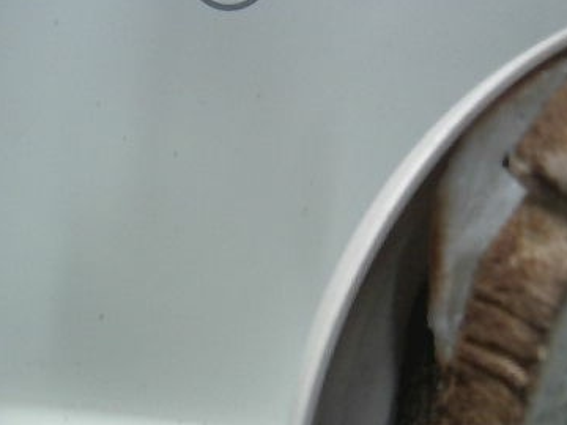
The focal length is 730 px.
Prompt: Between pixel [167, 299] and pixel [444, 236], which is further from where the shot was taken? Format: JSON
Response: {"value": "pixel [167, 299]"}

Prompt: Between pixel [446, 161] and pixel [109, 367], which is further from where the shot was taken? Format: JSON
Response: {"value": "pixel [109, 367]"}

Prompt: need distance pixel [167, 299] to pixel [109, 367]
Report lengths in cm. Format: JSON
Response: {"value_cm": 3.1}

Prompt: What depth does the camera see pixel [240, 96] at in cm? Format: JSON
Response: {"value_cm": 26.9}

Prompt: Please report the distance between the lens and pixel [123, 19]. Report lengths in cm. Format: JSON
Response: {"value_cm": 24.8}

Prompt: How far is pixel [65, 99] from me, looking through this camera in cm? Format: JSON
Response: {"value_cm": 24.0}

